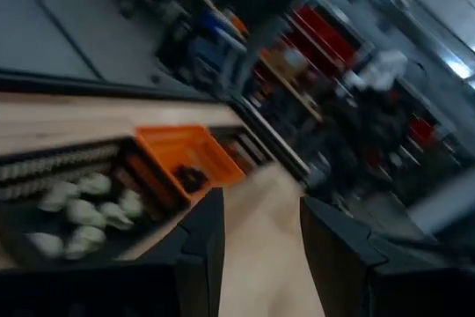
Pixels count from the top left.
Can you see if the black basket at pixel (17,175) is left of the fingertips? Yes.
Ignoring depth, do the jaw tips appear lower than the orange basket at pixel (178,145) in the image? Yes.
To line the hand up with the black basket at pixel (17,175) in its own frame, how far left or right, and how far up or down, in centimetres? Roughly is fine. 20 to the left, 3 down
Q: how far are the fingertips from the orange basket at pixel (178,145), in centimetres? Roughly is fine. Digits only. 37
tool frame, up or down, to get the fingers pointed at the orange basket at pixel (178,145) down
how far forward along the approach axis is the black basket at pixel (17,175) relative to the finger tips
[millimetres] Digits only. 113
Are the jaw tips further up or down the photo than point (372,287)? Up.
